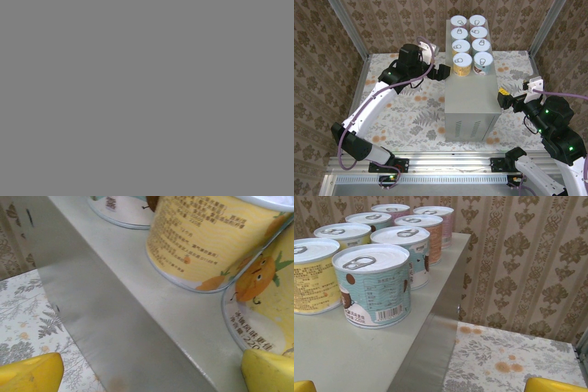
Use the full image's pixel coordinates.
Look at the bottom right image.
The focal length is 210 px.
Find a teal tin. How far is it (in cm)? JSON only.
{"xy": [373, 285], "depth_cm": 18.3}
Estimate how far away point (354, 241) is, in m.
0.264
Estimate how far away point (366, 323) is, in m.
0.210
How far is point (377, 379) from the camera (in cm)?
16.1
